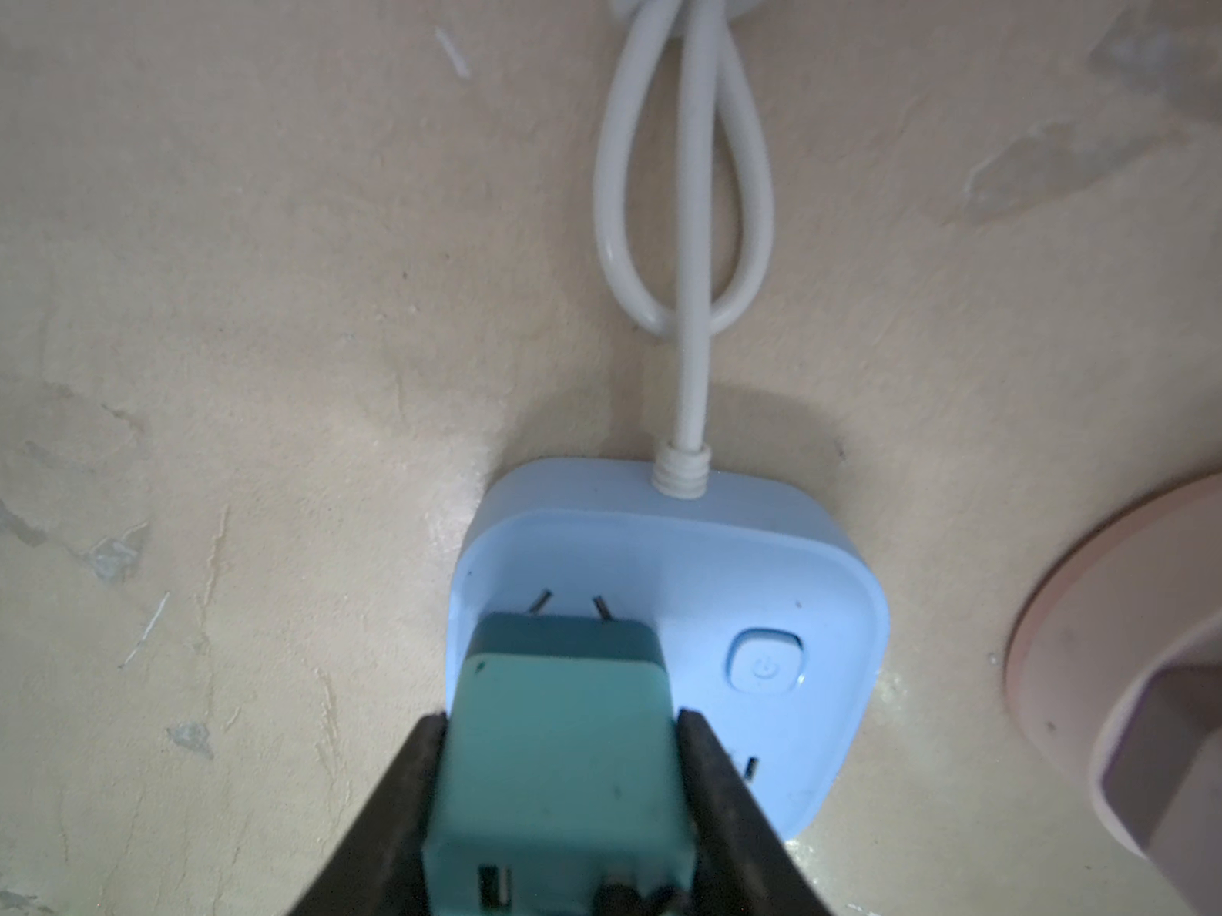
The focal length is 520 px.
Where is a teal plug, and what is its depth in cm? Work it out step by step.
Pixel: (558, 800)
Endpoints: (438, 769), (680, 769)
Span in pixels = 680 - 438 = 242 px
True span ≈ 3.7 cm
Depth = focal length · true span / span in pixels = 520 · 3.7 / 242 = 8.0 cm
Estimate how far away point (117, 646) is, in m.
0.171
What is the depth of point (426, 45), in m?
0.104
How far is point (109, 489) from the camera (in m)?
0.149
